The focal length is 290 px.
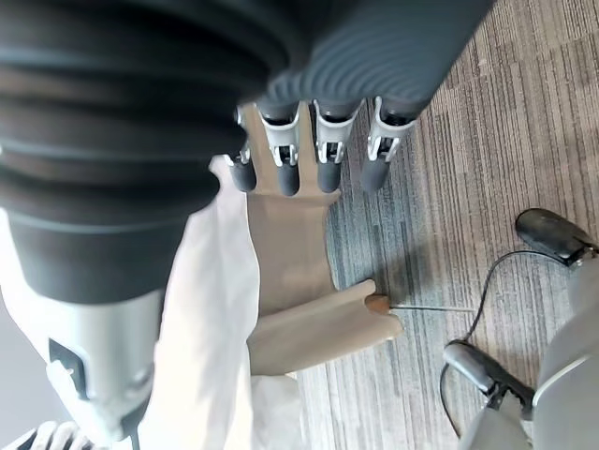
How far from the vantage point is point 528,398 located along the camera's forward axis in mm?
516

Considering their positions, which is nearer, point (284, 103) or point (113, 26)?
point (113, 26)

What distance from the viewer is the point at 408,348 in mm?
706

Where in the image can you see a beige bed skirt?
[300, 272]

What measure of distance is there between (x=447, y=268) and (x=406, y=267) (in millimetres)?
86

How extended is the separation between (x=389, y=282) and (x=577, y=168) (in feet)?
1.317

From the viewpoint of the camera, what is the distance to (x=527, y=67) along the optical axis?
539 mm

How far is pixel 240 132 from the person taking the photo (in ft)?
0.217

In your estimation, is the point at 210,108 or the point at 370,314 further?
the point at 370,314

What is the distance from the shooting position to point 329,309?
1.658 ft

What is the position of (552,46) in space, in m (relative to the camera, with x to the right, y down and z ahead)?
(0.475, -0.343, 0.516)

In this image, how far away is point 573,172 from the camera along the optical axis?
51.2cm

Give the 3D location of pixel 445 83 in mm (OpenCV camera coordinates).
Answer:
(335, -326, 622)

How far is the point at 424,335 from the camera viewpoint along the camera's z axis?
0.680 metres

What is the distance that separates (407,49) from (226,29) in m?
0.046

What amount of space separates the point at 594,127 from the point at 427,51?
2.163 feet

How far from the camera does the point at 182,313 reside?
0.311m

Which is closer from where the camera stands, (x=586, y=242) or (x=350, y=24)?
(x=350, y=24)
